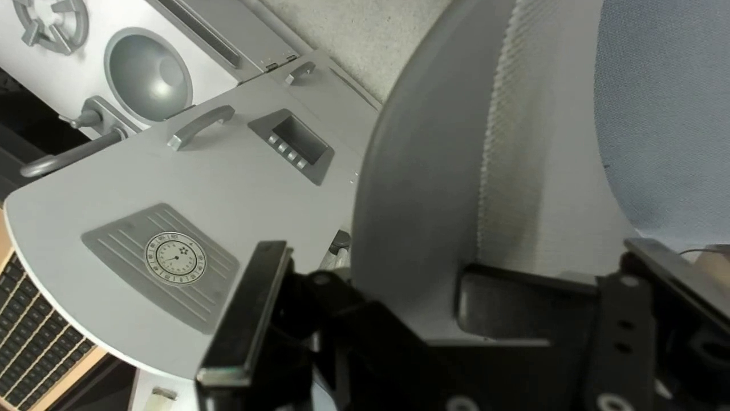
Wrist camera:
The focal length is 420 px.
Q: Tell me the distance from the viewpoint to the spot at (554, 382).
A: It's 8.4 centimeters away.
Q: How far does the camera sit from the spot at (207, 83)?
A: That's 67.8 centimeters.
Q: So how far is the spot at (82, 52) from the spot at (321, 247)?
A: Somewhere around 53.3 centimeters.
Q: Now find how far the spot at (345, 176) is from the spot at (294, 32).
A: I'd say 52.2 centimeters.
Q: How far into the scene is the spot at (345, 176), counting from the camera?
A: I'd estimate 70.8 centimeters.
Q: Tell me: the spot at (82, 52) or the spot at (321, 247), which is nearer the camera?
A: The nearer one is the spot at (321, 247).
Q: What's the as-the-crow-flies distance from the spot at (554, 382) to the spot at (207, 83)?
A: About 70.3 centimeters.
